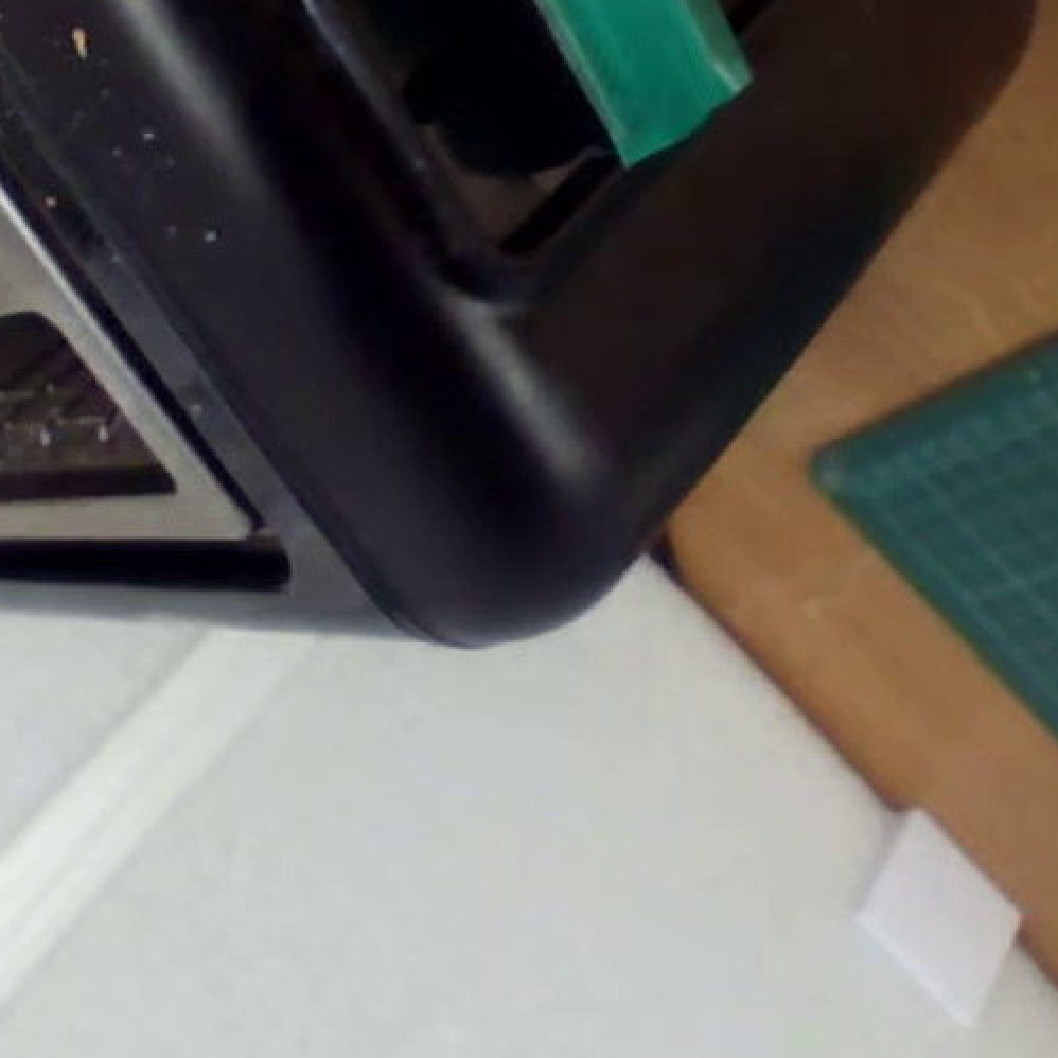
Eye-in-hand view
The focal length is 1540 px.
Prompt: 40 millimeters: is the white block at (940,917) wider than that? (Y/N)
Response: Y

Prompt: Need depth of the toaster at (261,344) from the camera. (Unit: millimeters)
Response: 298 millimeters.

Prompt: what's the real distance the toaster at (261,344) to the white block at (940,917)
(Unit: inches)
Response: roughly 22.6 inches

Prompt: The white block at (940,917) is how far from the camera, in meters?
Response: Looks like 0.740 meters.

